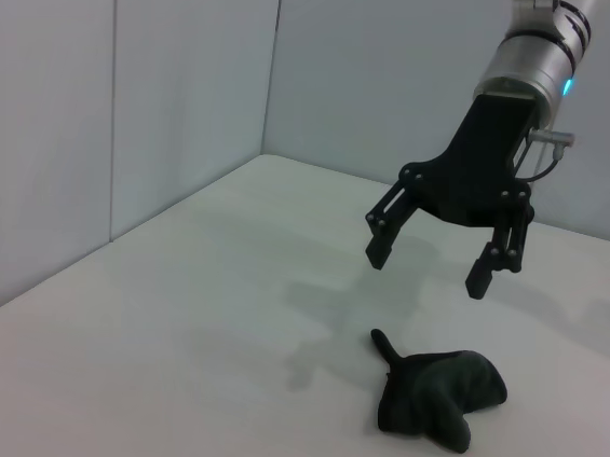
Query: Please tell me the depth of the surface at (496, 427) as seen from the camera.
Result: 50.8 cm
Query: Please tell me the depth of the surface at (531, 378) as seen from the camera.
Result: 57.4 cm
Query: Please tell me the depth of the surface at (425, 198) as seen from the camera.
Result: 48.0 cm
Query: Please tell me the depth of the surface at (222, 275) as seen from the camera.
Result: 65.2 cm
Query: Please tell me the depth of the surface at (489, 102) as seen from the camera.
Result: 47.9 cm
